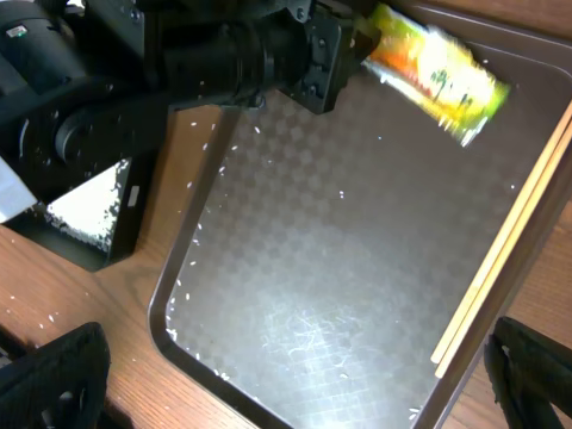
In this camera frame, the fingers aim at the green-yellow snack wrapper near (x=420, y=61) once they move up.
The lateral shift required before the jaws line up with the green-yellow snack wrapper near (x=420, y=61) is 10 cm to the right.
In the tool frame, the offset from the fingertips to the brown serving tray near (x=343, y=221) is 5 cm to the right, 8 cm down and 25 cm forward.
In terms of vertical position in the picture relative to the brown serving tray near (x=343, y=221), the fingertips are further down.
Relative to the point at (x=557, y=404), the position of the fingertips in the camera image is higher.
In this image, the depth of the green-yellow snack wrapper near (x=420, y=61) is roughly 32 cm.
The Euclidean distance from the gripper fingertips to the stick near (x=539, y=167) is 29 cm.
